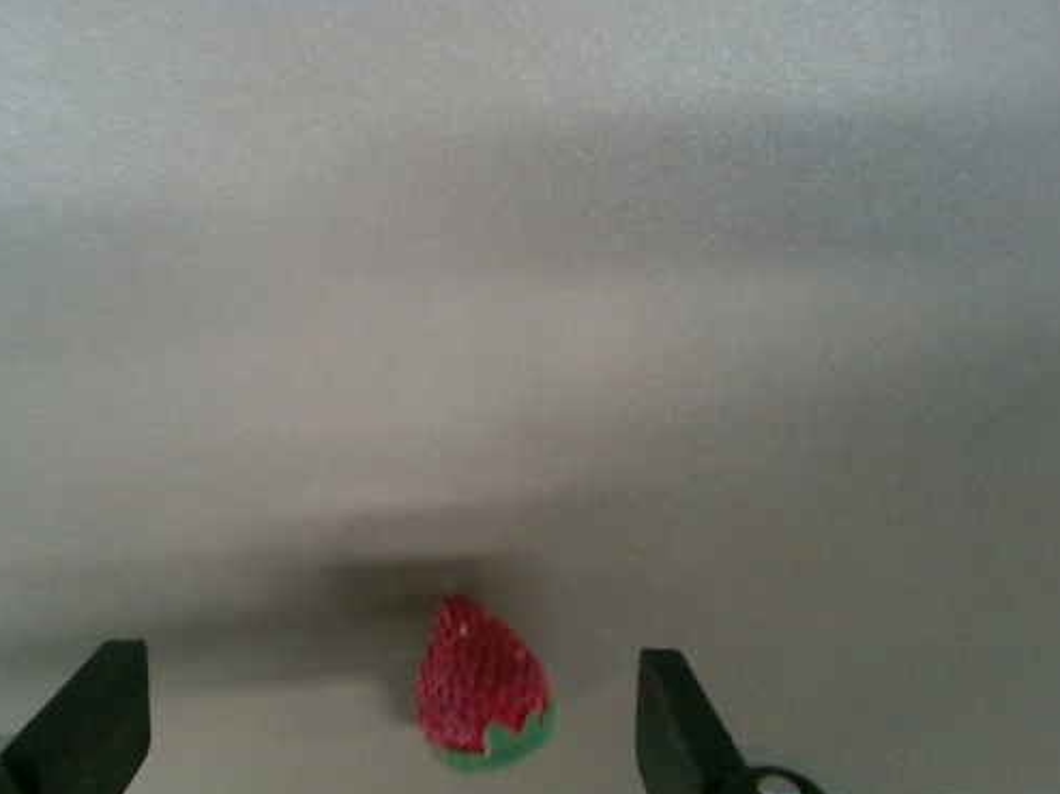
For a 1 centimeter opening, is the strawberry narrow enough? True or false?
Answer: False.
